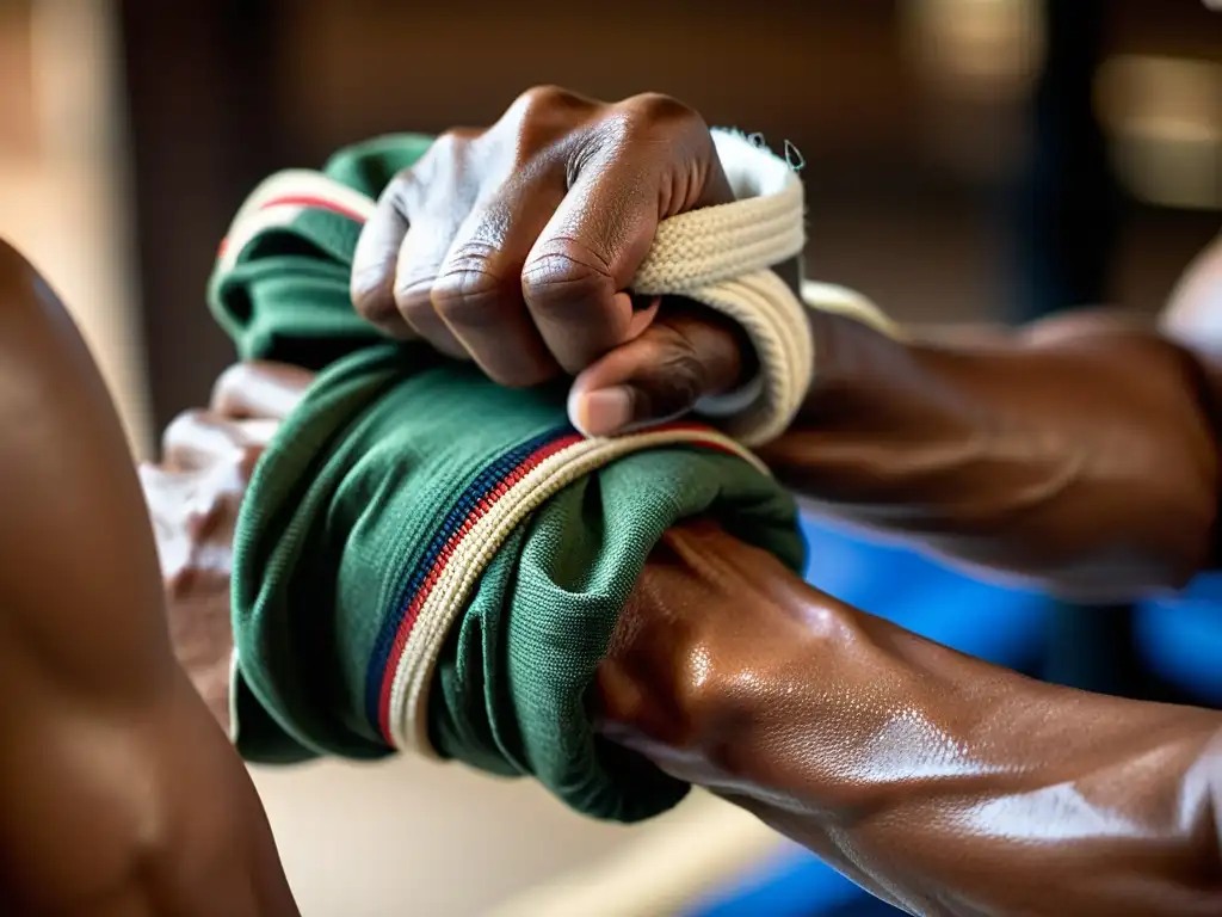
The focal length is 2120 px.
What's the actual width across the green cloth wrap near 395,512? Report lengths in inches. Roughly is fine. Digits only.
5
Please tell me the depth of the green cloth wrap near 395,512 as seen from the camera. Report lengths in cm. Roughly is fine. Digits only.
54
